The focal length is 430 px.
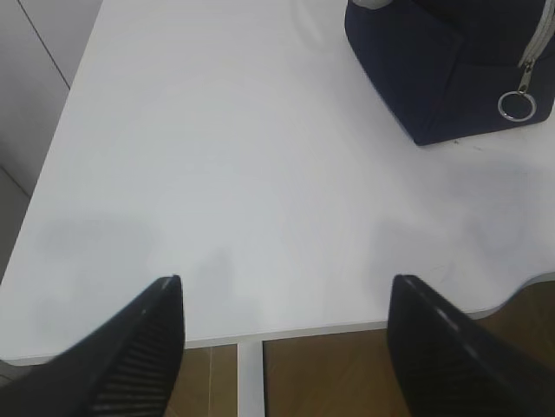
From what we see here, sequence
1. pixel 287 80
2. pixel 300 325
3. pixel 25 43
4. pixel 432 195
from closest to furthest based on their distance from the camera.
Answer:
1. pixel 300 325
2. pixel 432 195
3. pixel 287 80
4. pixel 25 43

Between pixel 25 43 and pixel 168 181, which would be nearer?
pixel 168 181

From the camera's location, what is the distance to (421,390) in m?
0.10

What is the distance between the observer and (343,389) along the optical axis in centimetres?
93.5

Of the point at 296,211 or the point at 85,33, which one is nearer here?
the point at 296,211

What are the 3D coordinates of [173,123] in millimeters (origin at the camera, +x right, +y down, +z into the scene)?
(-116, -78, 475)

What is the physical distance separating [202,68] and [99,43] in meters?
0.17

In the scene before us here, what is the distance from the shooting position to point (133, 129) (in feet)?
1.55

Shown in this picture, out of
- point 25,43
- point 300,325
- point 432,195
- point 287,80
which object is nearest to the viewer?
point 300,325

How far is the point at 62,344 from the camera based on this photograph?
33.0 cm

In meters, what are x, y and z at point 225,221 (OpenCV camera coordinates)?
(-0.047, 0.025, 0.389)

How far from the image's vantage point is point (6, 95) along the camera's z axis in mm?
693

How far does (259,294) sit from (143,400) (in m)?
0.25

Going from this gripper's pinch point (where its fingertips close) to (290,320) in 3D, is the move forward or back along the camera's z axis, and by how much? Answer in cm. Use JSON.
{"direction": "forward", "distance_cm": 20.8}

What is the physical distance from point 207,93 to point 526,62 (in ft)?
1.06

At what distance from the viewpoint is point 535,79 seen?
36.3 cm

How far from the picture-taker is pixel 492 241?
1.171 feet

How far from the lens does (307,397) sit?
0.93 metres

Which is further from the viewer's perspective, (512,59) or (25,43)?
(25,43)

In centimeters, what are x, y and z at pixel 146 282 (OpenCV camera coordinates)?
(-11.0, 7.4, 35.7)

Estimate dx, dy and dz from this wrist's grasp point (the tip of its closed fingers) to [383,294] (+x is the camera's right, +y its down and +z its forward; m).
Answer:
(0.081, 0.047, 0.215)

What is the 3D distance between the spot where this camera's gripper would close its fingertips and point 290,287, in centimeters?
22.9

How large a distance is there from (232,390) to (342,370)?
24.6cm

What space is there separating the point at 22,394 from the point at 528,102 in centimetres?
41.7

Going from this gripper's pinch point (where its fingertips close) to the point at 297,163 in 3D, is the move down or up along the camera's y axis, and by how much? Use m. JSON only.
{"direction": "up", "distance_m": 0.062}

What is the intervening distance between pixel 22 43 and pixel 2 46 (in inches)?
1.13

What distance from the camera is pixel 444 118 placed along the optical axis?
38.7 cm
